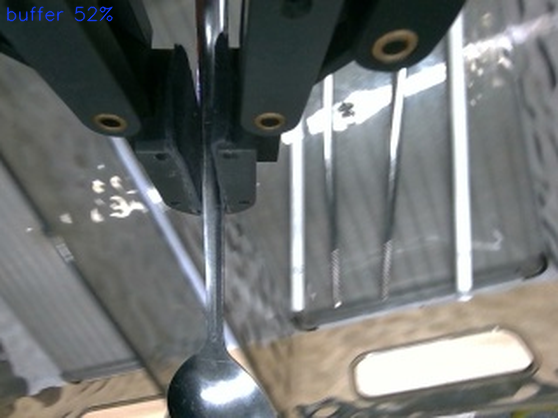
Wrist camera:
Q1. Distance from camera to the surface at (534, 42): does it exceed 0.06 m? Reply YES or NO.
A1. YES

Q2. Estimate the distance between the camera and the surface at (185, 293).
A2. The depth is 0.233 m.

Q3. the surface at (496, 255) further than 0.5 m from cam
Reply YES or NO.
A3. NO

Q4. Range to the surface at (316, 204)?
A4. It's about 0.213 m away.

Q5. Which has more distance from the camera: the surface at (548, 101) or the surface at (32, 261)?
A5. The surface at (32, 261) is the more distant one.

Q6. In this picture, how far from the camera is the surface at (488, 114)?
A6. Its depth is about 0.188 m.

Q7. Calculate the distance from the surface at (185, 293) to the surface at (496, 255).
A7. approx 0.181 m

